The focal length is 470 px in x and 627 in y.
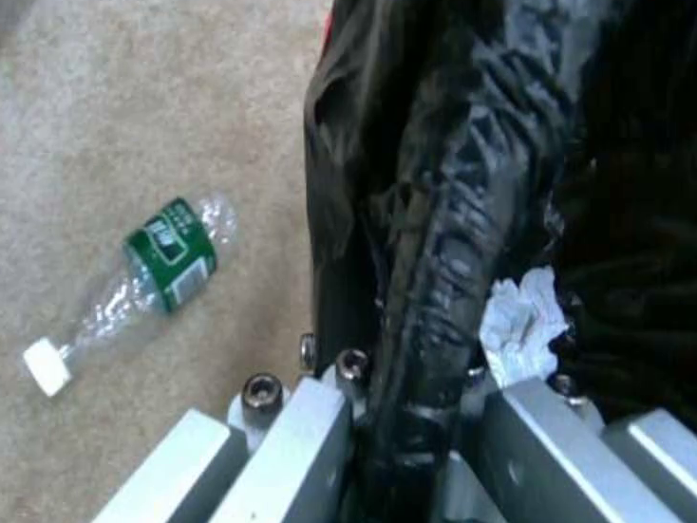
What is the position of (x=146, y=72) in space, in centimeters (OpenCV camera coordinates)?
(-21.2, -14.8, 47.5)

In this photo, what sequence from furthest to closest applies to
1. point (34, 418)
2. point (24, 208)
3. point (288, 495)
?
point (24, 208) → point (34, 418) → point (288, 495)

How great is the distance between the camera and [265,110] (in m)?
0.51

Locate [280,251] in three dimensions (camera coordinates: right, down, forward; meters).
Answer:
(-0.068, -0.008, 0.456)

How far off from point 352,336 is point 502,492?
2.02 inches

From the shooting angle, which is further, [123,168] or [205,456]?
[123,168]

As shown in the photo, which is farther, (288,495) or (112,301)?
(112,301)

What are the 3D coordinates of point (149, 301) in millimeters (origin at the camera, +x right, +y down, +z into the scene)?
(-158, 23, 361)

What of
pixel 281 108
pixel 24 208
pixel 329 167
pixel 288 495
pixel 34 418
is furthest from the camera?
pixel 281 108

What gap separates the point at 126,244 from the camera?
0.36 metres

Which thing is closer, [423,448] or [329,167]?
[423,448]

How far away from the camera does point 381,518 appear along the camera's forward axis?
101mm

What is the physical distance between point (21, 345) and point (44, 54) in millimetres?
226

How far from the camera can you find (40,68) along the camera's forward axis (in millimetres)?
439

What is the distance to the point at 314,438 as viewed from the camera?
9.2cm

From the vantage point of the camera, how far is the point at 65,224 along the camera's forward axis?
400 millimetres

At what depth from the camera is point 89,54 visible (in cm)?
46.0

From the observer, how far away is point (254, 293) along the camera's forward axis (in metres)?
0.43

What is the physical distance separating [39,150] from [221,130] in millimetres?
167

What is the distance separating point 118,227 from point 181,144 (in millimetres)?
90

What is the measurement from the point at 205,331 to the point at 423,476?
34.1 cm

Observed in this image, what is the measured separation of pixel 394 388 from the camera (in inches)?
3.72

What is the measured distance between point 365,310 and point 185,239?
27.5cm
